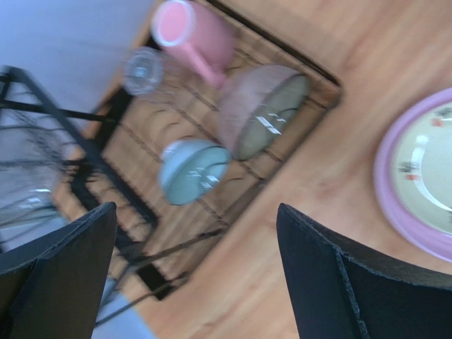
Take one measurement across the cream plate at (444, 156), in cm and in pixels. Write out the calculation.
True size ≈ 14.3 cm
Edges: (443, 105), (443, 231)
Apparent size = 231 - 105 = 126 px
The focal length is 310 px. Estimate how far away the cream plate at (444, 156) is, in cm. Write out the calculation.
Depth = focal length · true size / apparent size = 310 · 14.3 / 126 = 35.2 cm
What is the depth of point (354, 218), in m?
0.404
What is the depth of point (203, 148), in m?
0.405
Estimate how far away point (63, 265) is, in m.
0.088
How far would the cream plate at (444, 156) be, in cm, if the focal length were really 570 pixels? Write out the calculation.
Depth = focal length · true size / apparent size = 570 · 14.3 / 126 = 64.7 cm
